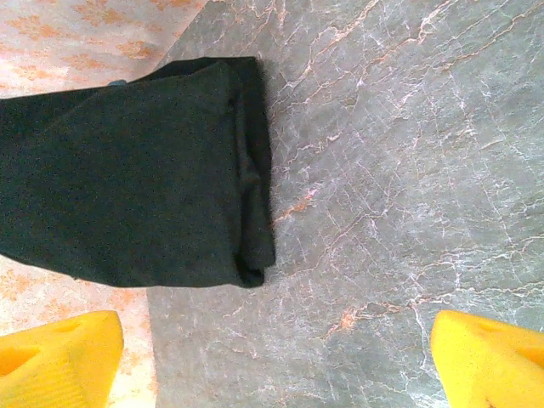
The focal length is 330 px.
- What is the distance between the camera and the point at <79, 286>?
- It's about 26.9 in away.
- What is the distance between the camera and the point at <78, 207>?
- It's about 10.7 in away.
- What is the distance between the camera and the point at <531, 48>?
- It's about 6.0 in away.
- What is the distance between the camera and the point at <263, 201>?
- It's about 12.2 in away.
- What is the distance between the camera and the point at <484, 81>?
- It's about 6.6 in away.
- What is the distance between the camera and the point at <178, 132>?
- It's about 10.8 in away.
